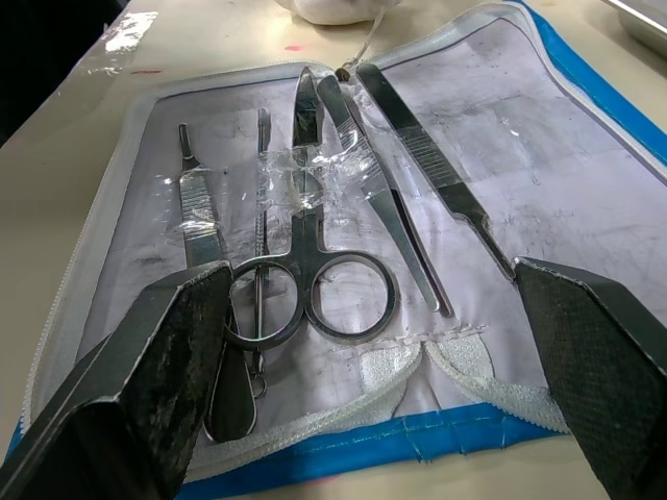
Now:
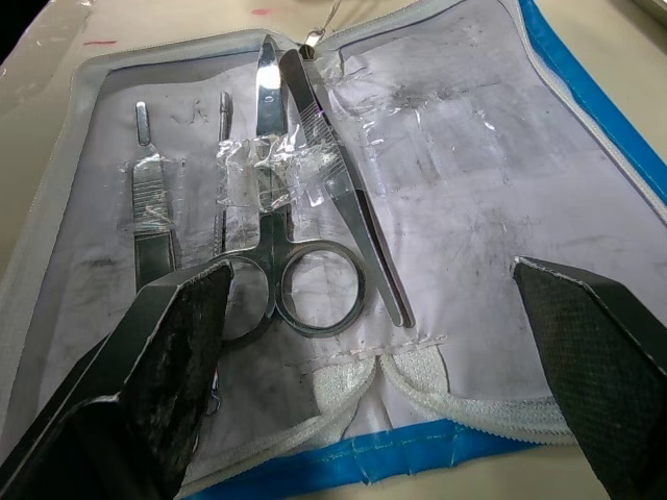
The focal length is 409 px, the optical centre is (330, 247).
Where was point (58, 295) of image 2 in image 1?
[113, 289]
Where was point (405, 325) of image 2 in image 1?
[444, 315]
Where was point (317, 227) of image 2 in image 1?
[356, 225]
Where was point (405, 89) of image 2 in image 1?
[433, 107]
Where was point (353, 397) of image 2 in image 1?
[400, 379]
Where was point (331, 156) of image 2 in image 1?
[368, 161]
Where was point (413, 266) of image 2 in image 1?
[451, 258]
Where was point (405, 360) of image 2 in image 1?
[449, 347]
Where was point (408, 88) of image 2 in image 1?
[434, 106]
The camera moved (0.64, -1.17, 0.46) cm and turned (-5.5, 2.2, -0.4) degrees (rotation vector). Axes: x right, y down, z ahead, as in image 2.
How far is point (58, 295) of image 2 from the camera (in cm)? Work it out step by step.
In image 1: (113, 289)
Lens distortion: small
Without the rotation = (113, 289) rotated by (5.5, -2.2, 0.4) degrees = (93, 248)
Parallax in y = 248 - 295 = -47 px
Pixels from centre = 248 - 247 = 1 px
Depth = (focal length × move down - pixels from centre × move ahead) / parallax = (409 × (-1.17) - 1 × 0.46) / (-47) = (-478.53 - 0.46) / (-47) = -478.99 / (-47) = 10.2 cm
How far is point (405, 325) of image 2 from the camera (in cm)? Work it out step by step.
In image 1: (444, 315)
Lens distortion: small
Without the rotation = (444, 315) rotated by (5.5, -2.2, 0.4) degrees = (426, 275)
Parallax in y = 275 - 325 = -50 px
Pixels from centre = 275 - 247 = 28 px
Depth = (focal length × move down - pixels from centre × move ahead) / parallax = (409 × (-1.17) - 28 × 0.46) / (-50) = (-478.53 - 12.88) / (-50) = -491.41 / (-50) = 9.8 cm
